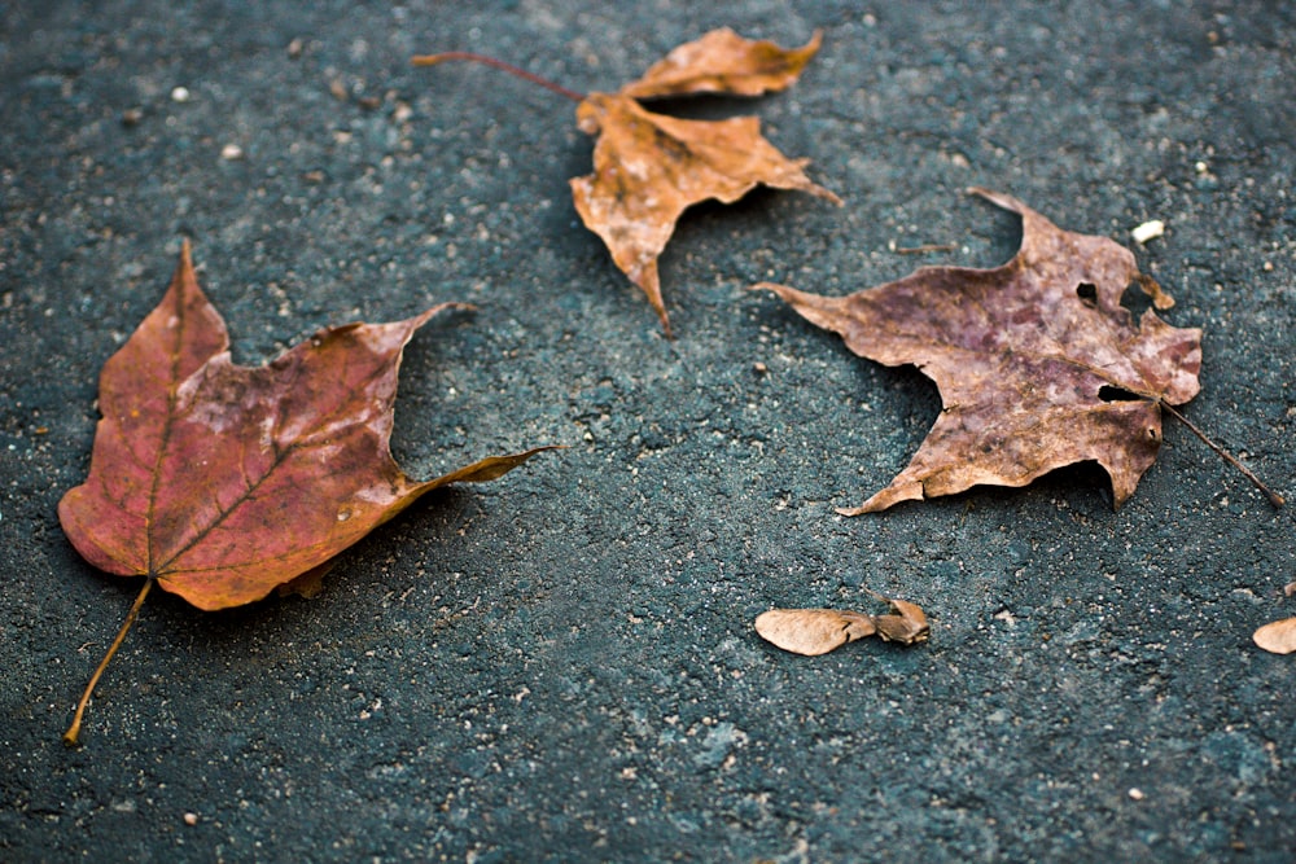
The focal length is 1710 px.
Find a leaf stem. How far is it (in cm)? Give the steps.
Pixel: (498, 65)
Opposite edges: (411, 58), (583, 95)
Span in the image = sqrt((583 - 411)**2 + (95 - 58)**2) = 176 px
Real span ~ 3.3 cm
Distance from the camera = focal length * real span / span in the image = 1710 * 3.3 / 176 = 32.1 cm
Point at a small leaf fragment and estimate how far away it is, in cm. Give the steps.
Pixel: (840, 627)
Opposite edges: (756, 631), (927, 623)
Span in the image = sqrt((927 - 756)**2 + (631 - 623)**2) = 171 px
Real span ~ 2.5 cm
Distance from the camera = focal length * real span / span in the image = 1710 * 2.5 / 171 = 25.0 cm
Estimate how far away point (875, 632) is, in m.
0.25
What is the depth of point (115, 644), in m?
0.25
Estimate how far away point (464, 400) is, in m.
0.28
